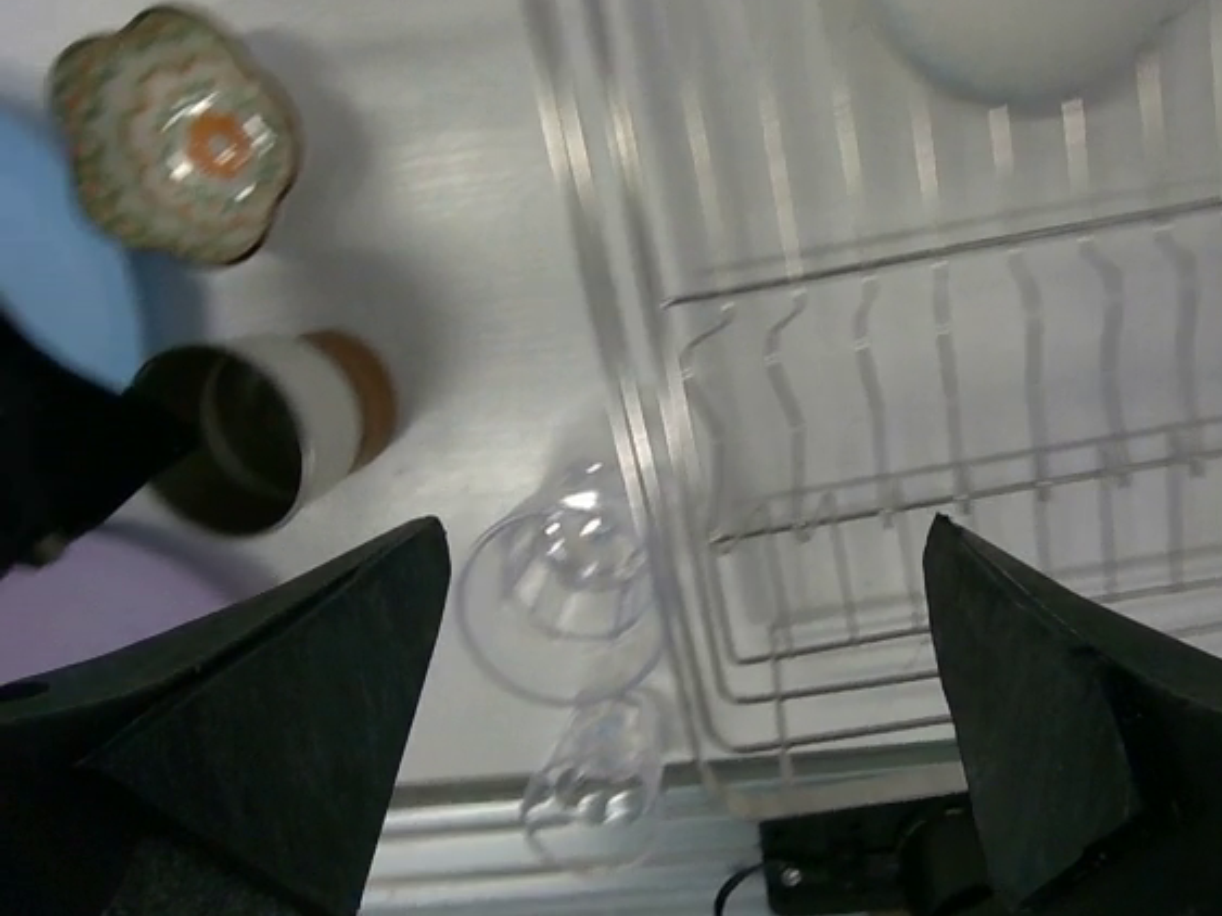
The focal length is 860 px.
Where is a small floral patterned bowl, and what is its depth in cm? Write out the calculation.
Pixel: (181, 133)
Edges: (79, 188), (281, 94)
Span in pixels = √((281 − 79)² + (188 − 94)²) = 223 px
Physical span ≈ 9.0 cm
Depth = focal length × physical span ÷ span in pixels = 860 × 9.0 ÷ 223 = 34.7 cm
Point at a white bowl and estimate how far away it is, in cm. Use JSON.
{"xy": [1021, 9], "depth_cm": 28.3}
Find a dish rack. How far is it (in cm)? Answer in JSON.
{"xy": [1077, 328], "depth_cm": 38.5}
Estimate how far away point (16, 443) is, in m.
0.260
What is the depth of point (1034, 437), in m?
0.398
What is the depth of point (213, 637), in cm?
9.3
